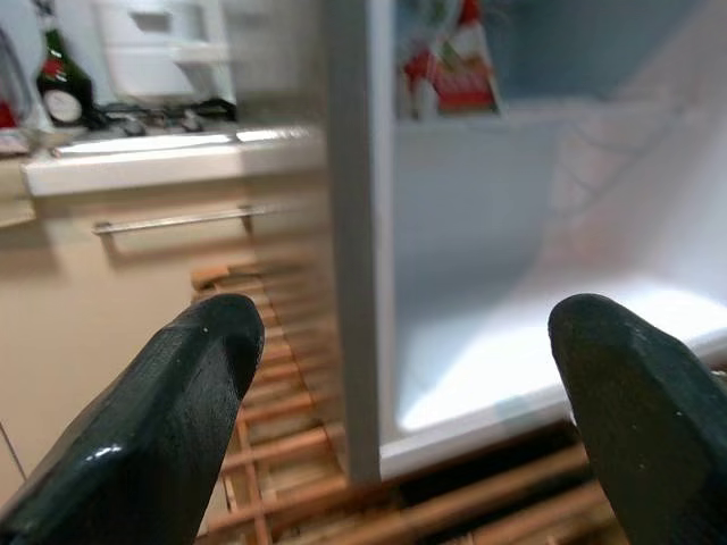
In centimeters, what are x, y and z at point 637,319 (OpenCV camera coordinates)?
(4.8, 0.8, 8.1)

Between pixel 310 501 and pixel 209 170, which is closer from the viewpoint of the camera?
pixel 310 501

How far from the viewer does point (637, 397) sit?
70 millimetres

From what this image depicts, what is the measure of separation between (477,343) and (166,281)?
1.460 ft

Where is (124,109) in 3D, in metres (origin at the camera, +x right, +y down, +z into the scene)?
(-0.450, -0.308, 0.848)

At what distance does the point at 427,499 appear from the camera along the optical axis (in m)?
0.311

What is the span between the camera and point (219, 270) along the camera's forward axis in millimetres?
634

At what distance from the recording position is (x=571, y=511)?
287mm

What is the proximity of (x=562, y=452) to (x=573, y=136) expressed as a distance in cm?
33.3

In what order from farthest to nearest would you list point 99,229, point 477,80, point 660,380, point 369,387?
1. point 99,229
2. point 477,80
3. point 369,387
4. point 660,380

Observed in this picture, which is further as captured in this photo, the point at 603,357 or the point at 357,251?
the point at 357,251

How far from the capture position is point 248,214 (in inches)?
24.78

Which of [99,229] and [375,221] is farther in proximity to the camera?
[99,229]

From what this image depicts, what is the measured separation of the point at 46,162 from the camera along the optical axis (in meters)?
0.531

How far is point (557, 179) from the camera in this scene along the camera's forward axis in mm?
525

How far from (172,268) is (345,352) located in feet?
1.469

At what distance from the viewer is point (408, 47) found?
35.1cm

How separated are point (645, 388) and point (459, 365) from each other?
30.7 centimetres

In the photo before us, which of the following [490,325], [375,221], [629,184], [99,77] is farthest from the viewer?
[99,77]

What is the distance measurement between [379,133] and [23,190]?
504 millimetres

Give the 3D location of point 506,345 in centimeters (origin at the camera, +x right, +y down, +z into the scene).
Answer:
(11.8, 6.0, 39.2)

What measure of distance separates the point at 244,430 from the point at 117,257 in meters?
0.366

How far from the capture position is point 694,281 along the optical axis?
45.0cm
